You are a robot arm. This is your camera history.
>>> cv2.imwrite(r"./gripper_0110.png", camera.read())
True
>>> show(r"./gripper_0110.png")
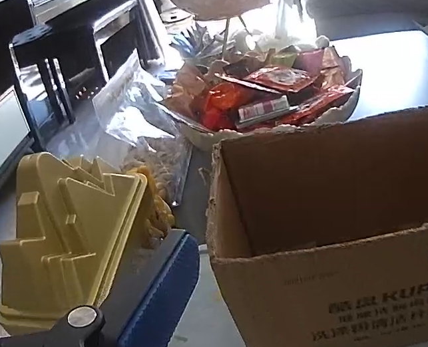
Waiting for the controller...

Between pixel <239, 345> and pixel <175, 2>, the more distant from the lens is pixel <175, 2>.
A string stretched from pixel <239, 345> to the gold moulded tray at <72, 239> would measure 0.17 metres.
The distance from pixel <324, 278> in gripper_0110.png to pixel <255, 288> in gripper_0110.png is 0.04 metres.
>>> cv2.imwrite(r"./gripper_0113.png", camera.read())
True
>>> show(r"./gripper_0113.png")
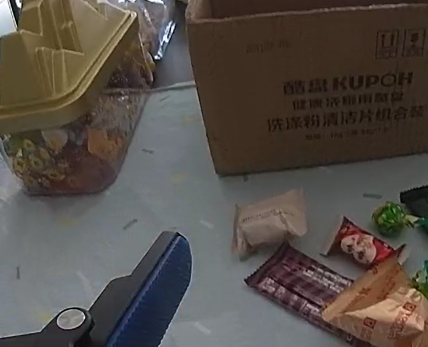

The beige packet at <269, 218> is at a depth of 0.29 metres.
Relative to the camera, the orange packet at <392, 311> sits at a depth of 0.20 metres.
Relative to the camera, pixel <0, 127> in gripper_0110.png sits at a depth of 1.44 metres.
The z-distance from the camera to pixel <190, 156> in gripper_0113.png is 0.40 metres.
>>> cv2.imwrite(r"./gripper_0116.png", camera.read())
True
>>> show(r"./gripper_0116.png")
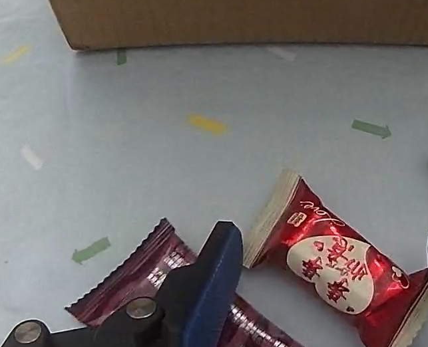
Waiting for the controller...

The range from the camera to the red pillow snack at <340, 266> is 0.11 metres.
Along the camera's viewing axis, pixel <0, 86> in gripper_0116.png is 0.18 metres out.
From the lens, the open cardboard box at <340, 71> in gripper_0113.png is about 0.28 metres away.
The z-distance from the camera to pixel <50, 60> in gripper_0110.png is 1.98 metres.
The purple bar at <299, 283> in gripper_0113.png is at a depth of 0.27 metres.
